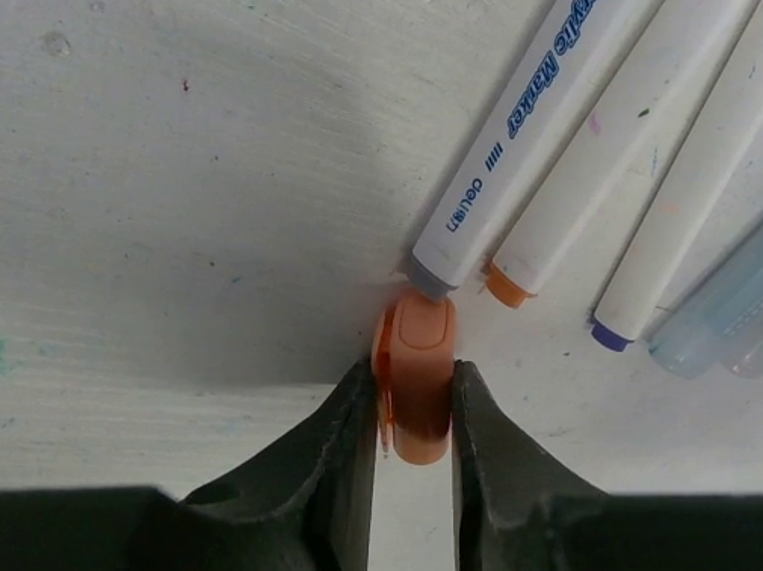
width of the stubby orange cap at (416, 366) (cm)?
1.8 centimetres
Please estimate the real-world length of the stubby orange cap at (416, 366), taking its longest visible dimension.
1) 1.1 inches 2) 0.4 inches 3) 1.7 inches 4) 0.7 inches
3
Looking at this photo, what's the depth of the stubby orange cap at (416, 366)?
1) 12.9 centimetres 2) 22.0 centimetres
1
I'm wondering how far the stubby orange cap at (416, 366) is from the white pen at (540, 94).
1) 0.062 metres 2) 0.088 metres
1
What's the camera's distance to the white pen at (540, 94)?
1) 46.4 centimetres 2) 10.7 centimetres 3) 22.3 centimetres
2
